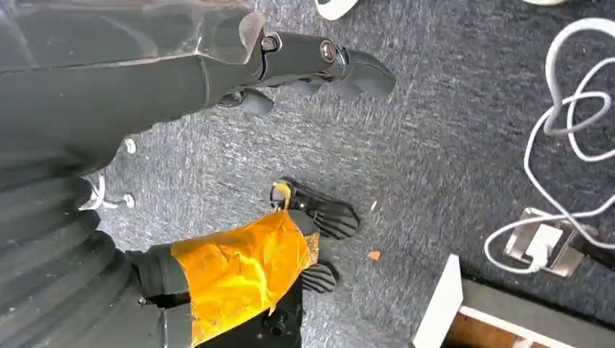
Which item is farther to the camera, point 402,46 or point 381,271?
point 381,271

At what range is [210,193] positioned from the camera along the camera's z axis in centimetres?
91.1

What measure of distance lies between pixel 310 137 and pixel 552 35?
47.6cm

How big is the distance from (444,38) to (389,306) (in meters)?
0.620

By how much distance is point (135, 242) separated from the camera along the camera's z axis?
1.138 metres

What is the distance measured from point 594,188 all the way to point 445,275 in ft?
1.028

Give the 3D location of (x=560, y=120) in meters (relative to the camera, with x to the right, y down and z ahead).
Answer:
(0.423, -0.094, 0.523)

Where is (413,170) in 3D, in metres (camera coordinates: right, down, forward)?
(0.213, -0.010, 0.652)

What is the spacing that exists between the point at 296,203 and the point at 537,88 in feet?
1.740

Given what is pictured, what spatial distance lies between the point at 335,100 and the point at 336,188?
203 mm

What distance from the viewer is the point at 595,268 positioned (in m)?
0.571

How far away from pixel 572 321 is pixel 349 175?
51.0 centimetres

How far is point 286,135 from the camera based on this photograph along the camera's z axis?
2.465 feet

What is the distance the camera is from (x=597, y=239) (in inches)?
21.73

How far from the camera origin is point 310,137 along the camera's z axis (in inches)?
28.63

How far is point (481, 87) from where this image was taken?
21.97 inches

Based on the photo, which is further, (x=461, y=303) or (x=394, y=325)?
(x=394, y=325)

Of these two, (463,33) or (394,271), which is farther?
(394,271)

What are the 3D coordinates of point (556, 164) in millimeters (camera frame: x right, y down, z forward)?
(434, -20, 546)

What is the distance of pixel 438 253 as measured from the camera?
683 millimetres

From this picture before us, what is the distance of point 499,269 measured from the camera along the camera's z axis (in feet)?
2.096
